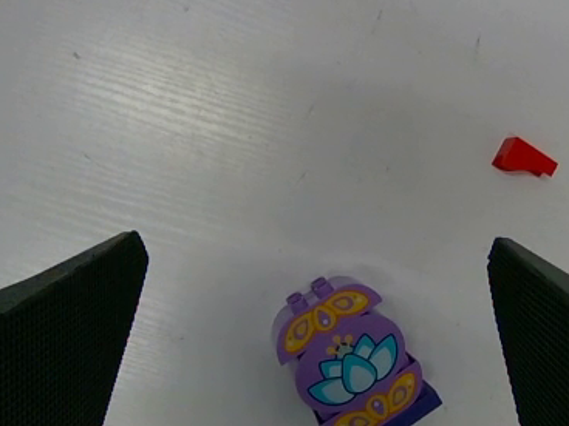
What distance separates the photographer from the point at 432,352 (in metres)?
0.36

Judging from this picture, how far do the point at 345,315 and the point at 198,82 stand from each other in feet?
0.50

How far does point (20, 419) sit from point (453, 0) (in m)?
0.33

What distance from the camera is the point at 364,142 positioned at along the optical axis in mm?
352

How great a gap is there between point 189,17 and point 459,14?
0.16m

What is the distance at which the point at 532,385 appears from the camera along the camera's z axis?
0.374ft

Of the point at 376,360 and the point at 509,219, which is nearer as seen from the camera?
the point at 376,360

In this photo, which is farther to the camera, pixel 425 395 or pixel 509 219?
pixel 509 219

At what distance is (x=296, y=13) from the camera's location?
13.58 inches

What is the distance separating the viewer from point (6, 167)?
1.096 feet

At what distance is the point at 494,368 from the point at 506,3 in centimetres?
22.5

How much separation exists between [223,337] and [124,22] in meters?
0.18

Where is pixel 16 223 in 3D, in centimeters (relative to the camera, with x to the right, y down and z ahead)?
(-14.2, 0.5, 33.6)

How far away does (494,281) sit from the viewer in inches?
5.64

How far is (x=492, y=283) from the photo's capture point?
0.14 meters

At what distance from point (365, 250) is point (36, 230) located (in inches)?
7.15

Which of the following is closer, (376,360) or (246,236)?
(376,360)

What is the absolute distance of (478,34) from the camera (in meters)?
0.36

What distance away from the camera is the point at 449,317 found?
362mm

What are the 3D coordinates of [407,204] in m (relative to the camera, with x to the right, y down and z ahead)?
(0.074, -0.005, 0.356)

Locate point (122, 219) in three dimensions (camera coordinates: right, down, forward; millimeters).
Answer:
(-88, 3, 341)
